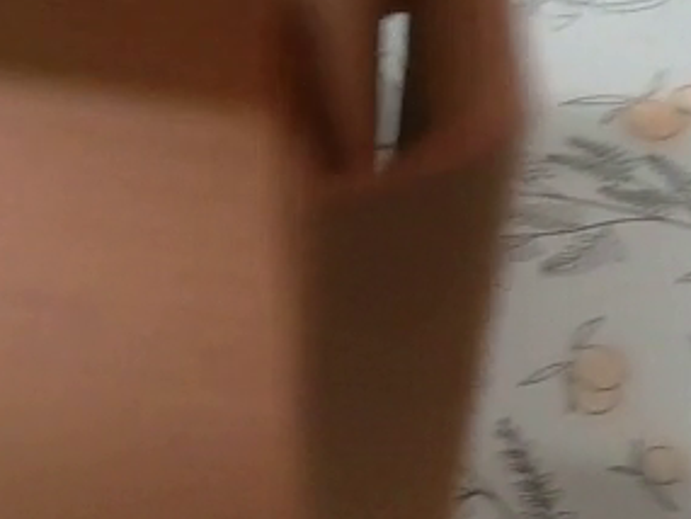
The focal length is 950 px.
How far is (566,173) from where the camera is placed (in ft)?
0.619

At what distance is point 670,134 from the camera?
0.192m

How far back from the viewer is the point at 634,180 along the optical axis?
0.187m

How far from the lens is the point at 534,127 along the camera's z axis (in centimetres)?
19.6

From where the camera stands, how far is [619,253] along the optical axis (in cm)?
17.7

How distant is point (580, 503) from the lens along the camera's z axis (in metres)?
0.151

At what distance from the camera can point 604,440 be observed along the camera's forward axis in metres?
0.157

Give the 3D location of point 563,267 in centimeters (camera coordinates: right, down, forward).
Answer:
(4.1, 0.2, 17.7)

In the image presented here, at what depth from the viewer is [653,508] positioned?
0.149 metres

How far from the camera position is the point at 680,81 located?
0.200m

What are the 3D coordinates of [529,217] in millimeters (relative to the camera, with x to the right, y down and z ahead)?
(36, -8, 184)

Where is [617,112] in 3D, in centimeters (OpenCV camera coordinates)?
(5.7, -3.1, 19.7)
